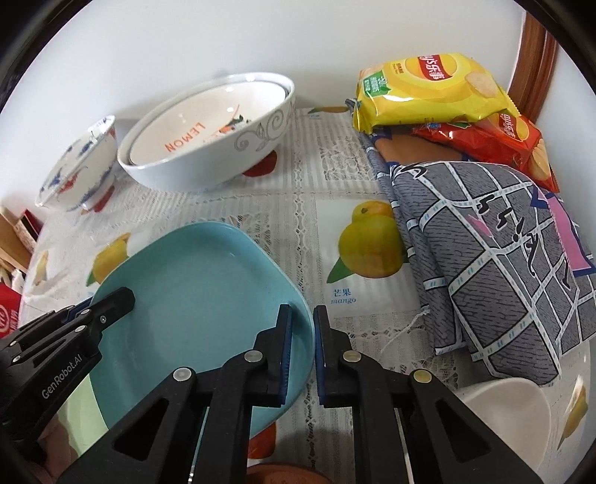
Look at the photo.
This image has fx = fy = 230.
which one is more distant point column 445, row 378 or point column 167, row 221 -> point column 167, row 221
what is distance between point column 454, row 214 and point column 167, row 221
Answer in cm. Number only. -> 23.0
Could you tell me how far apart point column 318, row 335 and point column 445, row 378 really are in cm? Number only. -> 10.2
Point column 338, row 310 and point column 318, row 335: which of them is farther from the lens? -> point column 338, row 310
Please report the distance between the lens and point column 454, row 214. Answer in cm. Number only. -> 11.3
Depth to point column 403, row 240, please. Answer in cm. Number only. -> 15.9
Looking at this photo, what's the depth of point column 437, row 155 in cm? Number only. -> 20.3
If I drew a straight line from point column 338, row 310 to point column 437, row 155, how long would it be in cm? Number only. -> 20.0
